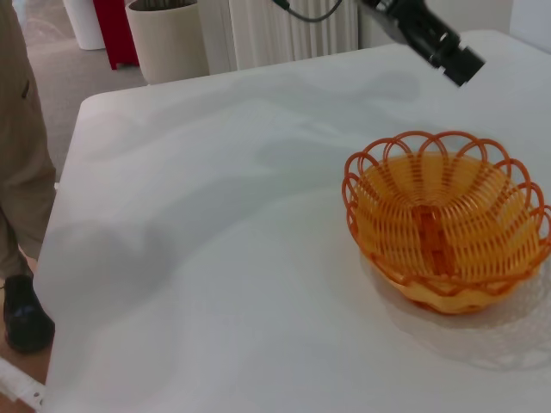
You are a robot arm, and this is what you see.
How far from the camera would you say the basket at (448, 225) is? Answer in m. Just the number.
0.384
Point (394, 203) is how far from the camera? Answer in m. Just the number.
0.399
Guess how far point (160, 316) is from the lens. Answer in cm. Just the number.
34.6
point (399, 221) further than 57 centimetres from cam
no
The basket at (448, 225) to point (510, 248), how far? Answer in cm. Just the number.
4.8
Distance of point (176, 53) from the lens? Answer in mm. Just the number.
2173
